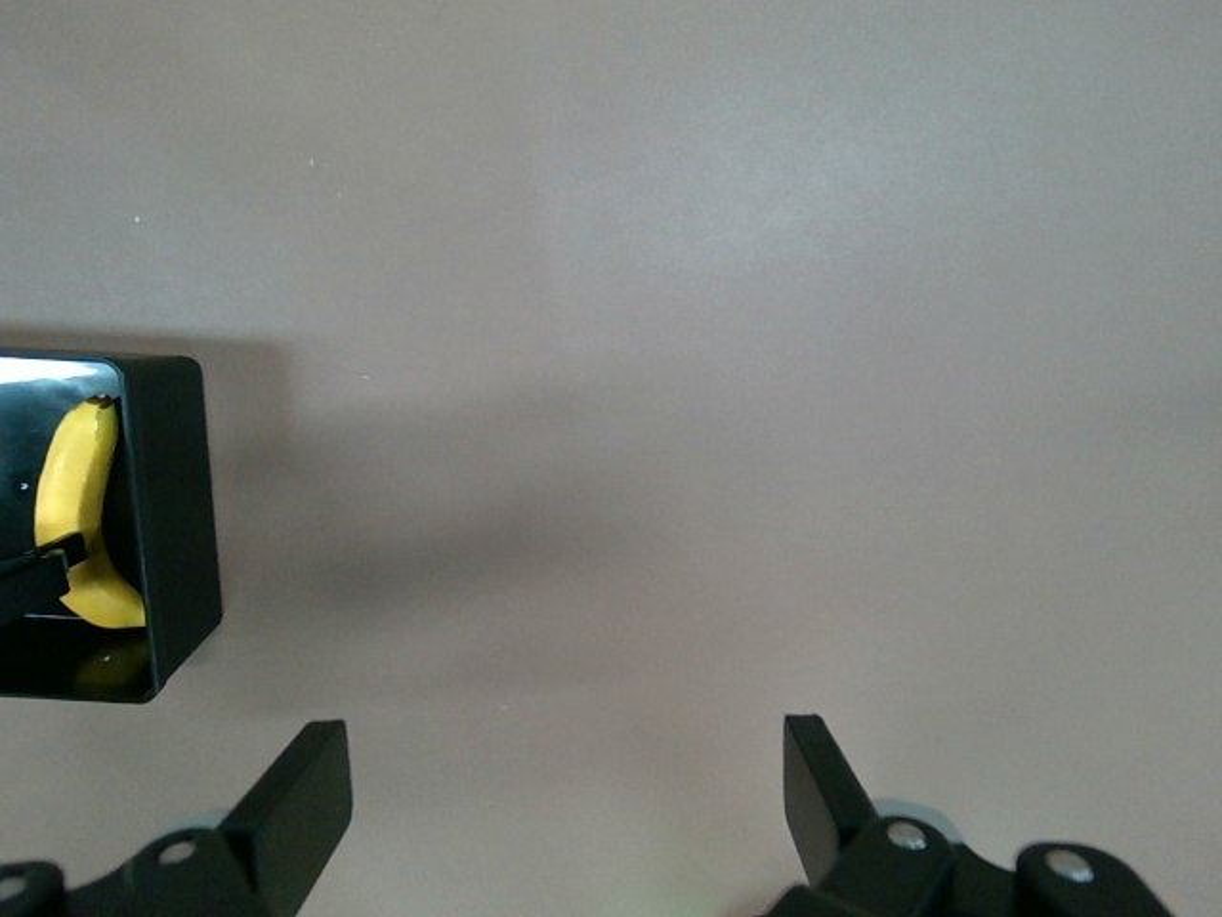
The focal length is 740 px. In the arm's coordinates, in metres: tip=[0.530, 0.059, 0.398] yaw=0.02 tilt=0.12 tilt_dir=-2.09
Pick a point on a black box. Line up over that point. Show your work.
Black box: pixel (159, 530)
Spot straight below the gripper: (628, 425)
Gap right in the image ≈ -0.316 m
Gap up in the image ≈ -0.056 m
Image right, in the arm's axes = (cos(yaw), sin(yaw)) = (cos(0.02), sin(0.02)) = (1.000, 0.020)
Image up, in the arm's axes = (-sin(yaw), cos(yaw)) = (-0.020, 1.000)
Move = gap right · image right + gap up · image up = -0.316 · (1.000, 0.020) + (-0.056) · (-0.020, 1.000) = (-0.315, -0.062) m
Goal = tip + move = (0.530, 0.059) + (-0.315, -0.062) = (0.215, -0.003) m
Length of the move = √((-0.315)² + (-0.062)²) = 0.321 m
Lined up before moving (within 0.02 m)? 0.321 ≥ 0.02, so no
